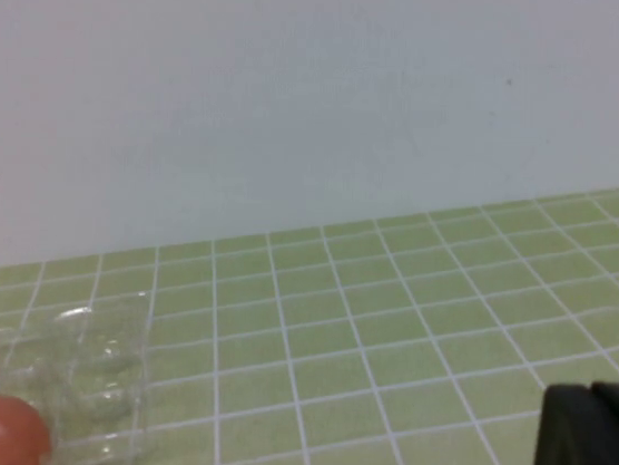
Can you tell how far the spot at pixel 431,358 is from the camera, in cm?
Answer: Approximately 41.7cm.
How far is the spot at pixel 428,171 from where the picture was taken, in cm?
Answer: Approximately 56.8cm.
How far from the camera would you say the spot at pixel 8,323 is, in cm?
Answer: Approximately 48.7cm.
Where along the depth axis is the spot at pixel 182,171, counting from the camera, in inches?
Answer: Approximately 21.4in.
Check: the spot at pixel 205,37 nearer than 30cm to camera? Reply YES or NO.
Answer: NO.
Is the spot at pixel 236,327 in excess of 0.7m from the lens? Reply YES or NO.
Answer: NO.
